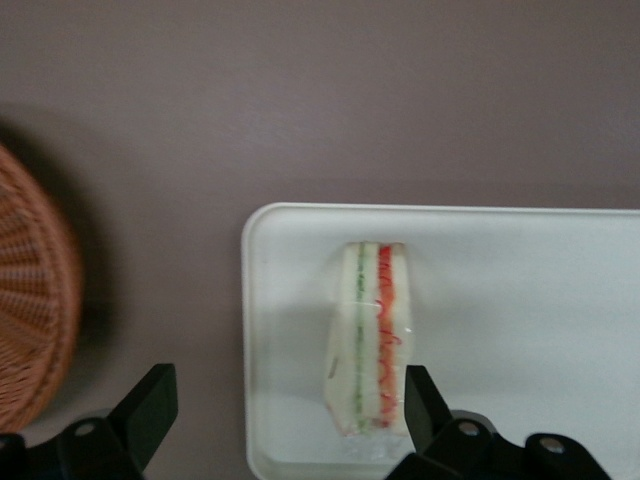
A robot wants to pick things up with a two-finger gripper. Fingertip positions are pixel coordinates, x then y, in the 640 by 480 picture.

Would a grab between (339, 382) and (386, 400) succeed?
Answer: No

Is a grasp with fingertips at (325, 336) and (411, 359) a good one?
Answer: Yes

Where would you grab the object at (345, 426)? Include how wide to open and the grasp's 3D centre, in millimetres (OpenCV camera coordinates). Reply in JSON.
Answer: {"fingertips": [[324, 328], [422, 342]], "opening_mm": 75, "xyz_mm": [38, 69, 295]}

